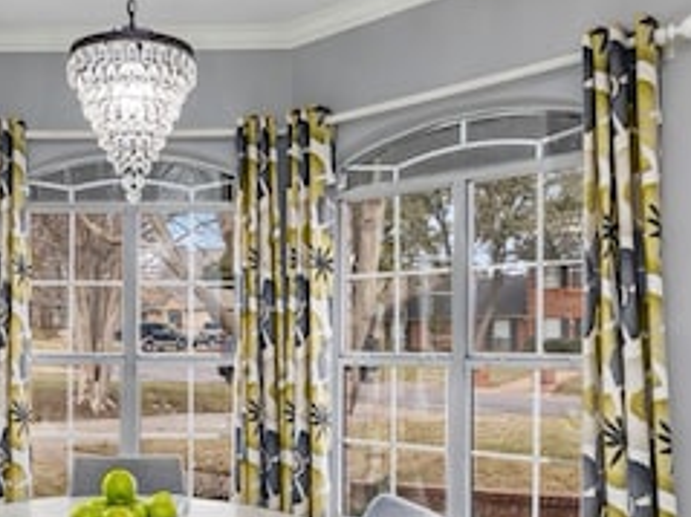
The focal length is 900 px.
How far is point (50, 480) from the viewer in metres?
4.10

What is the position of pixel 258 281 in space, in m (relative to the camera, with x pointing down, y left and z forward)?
(0.11, 0.40, 4.04)

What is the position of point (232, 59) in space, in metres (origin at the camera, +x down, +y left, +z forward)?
(-0.91, 0.54, 4.27)

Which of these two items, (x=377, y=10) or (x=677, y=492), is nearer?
(x=677, y=492)

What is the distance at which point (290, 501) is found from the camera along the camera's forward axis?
391 centimetres

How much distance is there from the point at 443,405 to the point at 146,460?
1304 millimetres

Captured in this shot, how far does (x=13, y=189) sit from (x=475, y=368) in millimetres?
2121

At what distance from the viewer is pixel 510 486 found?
3.71 meters

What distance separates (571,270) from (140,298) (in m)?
1.88

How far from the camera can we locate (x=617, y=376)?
3.24 metres

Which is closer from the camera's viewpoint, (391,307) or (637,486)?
(637,486)

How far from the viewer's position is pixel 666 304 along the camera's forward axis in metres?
3.27

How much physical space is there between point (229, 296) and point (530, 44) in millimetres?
1630

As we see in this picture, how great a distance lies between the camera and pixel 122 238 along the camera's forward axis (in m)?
4.25

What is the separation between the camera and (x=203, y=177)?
431cm

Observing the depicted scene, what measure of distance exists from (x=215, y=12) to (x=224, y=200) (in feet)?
2.73

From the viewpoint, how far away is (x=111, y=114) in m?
2.47

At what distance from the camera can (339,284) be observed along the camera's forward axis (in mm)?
4203

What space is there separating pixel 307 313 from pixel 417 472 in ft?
2.68

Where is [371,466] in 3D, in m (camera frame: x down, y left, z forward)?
(0.92, -0.10, 4.06)

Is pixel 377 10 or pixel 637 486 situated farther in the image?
pixel 377 10
